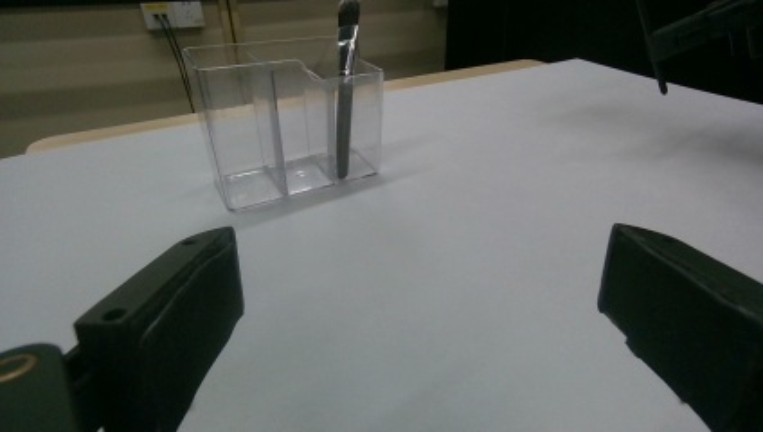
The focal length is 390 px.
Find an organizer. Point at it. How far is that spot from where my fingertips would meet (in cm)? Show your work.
Where the fingertips would meet: pixel (417, 238), depth ≈ 11.2 cm
Organizer: pixel (265, 85), depth ≈ 24.2 cm
Ahead = object depth - fingertip depth = 24.2 - 11.2 = 13.0 cm
Right of the fingertips ≈ -8.2 cm
Down from the fingertips ≈ -8.7 cm
Straight-line distance = √(ahead² + right² + down²) = √(13.0² + (-8.2)² + (-8.7)²) = 17.7 cm
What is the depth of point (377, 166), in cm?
32.4
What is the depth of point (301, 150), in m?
0.28
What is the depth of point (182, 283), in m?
0.07
